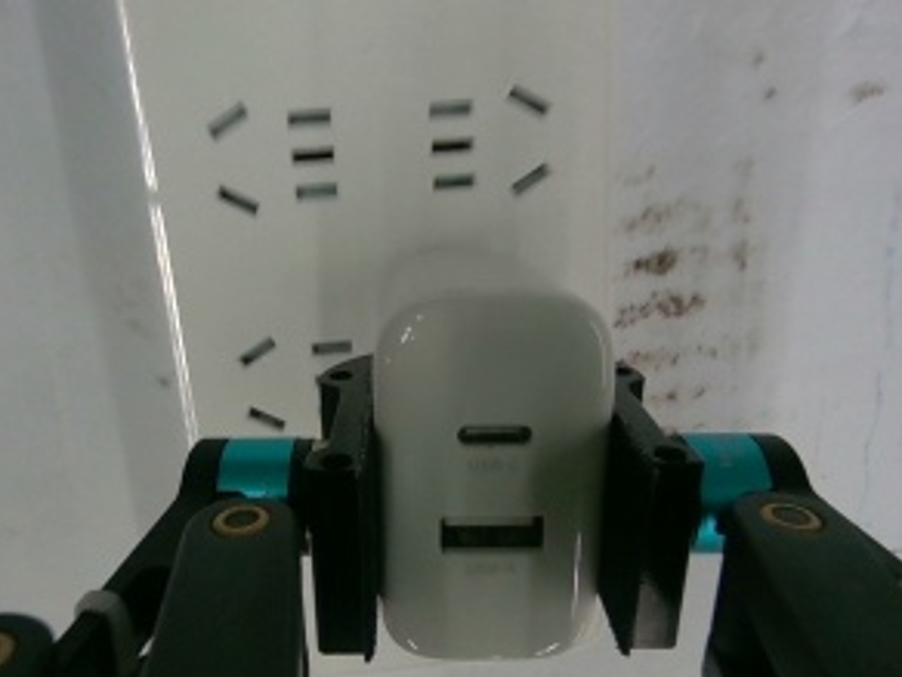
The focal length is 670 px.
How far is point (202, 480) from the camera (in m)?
0.084
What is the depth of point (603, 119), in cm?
12.3
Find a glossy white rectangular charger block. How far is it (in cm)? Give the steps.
Position in the image: (492, 465)
Edges: (387, 476), (600, 476)
Size in pixels = 600 − 387 = 213 px
True size ≈ 2.8 cm
Distance = focal length × true size ÷ size in pixels = 670 × 2.8 ÷ 213 = 8.8 cm
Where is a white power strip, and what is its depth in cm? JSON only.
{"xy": [369, 153], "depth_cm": 12.1}
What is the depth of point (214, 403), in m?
0.131
